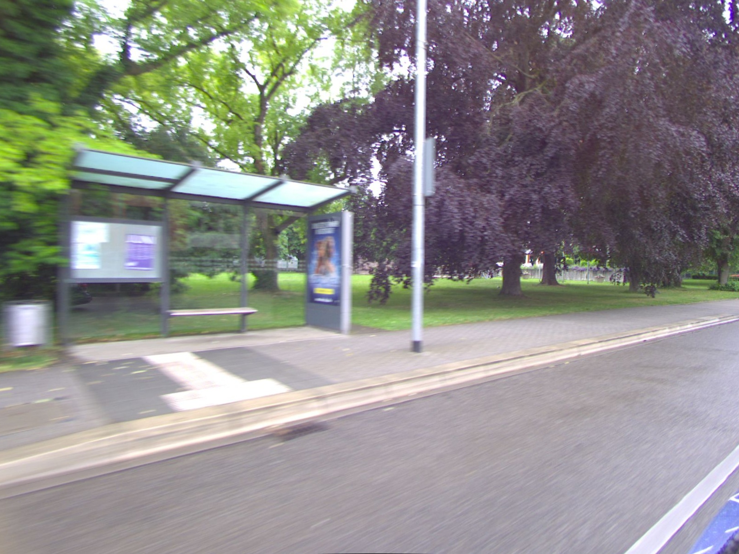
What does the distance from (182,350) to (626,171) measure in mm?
12241

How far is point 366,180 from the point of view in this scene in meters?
14.6

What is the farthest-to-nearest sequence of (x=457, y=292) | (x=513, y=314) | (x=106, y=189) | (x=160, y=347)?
(x=457, y=292) > (x=513, y=314) > (x=106, y=189) > (x=160, y=347)

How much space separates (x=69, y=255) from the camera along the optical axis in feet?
23.5

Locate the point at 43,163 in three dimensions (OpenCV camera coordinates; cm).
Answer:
(-527, -177, 747)

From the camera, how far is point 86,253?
7493 mm

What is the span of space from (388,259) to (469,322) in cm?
482

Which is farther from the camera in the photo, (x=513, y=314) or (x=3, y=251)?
(x=513, y=314)

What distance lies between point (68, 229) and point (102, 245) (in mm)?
541

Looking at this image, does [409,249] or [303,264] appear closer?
[303,264]

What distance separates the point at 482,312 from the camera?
13.2 metres

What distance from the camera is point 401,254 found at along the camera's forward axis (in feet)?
47.0

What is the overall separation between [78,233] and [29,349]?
1826mm

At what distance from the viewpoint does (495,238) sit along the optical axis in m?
12.4

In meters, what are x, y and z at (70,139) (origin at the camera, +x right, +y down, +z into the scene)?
(-4.59, -2.04, 7.09)

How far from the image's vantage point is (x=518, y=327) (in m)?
10.7

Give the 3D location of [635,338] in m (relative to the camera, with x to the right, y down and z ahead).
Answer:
(6.10, 1.34, 10.41)

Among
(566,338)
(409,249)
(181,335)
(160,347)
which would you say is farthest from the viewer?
(409,249)

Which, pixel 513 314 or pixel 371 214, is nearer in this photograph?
pixel 513 314

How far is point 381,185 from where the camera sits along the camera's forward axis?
15.3m

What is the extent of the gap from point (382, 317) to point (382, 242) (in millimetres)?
4692

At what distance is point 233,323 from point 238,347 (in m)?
2.79

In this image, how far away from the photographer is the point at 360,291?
23434mm
